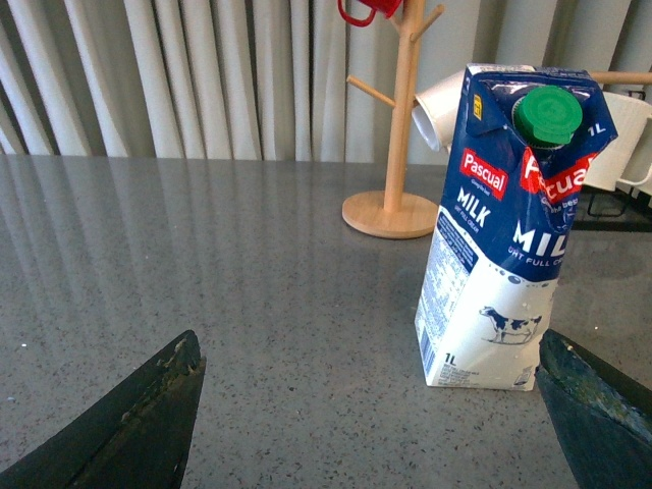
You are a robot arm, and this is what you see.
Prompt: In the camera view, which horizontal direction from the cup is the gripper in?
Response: Left

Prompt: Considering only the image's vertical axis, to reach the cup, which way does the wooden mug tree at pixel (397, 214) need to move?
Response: Up

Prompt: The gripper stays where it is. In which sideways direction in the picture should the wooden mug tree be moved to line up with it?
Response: Left

